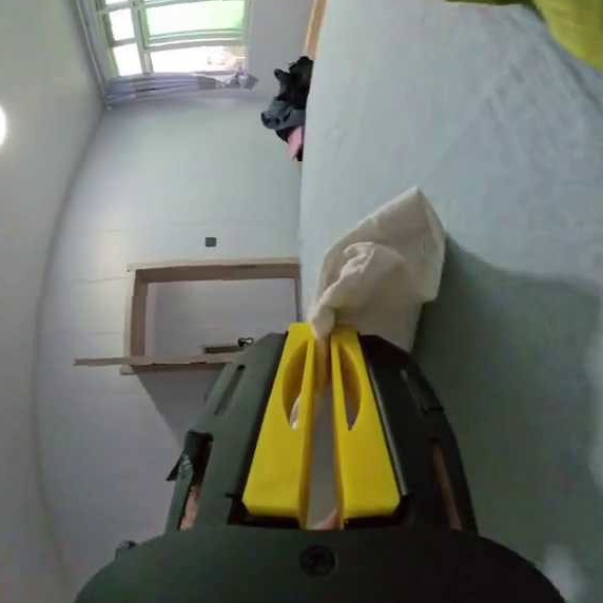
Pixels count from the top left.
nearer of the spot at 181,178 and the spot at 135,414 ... spot at 135,414
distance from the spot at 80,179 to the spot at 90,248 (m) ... 0.77
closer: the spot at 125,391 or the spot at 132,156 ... spot at 125,391
